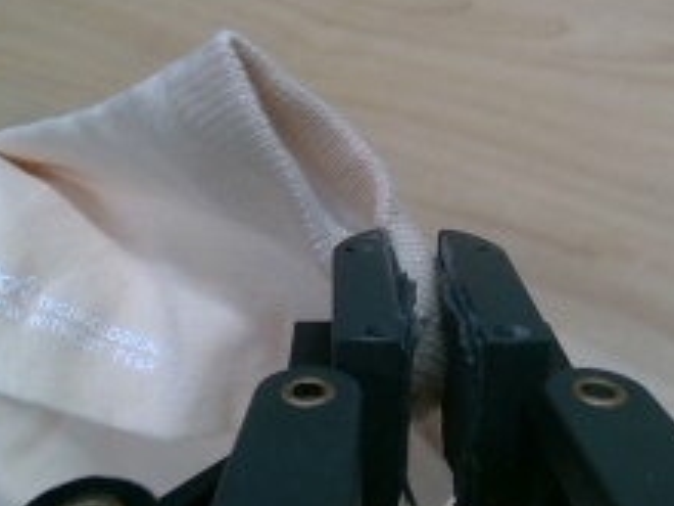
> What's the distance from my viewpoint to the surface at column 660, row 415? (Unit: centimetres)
6.6
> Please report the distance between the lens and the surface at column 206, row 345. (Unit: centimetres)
13.5
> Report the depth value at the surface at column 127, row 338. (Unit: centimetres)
13.7
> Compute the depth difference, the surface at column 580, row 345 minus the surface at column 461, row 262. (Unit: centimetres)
9.5
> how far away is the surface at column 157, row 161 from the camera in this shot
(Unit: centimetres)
13.0
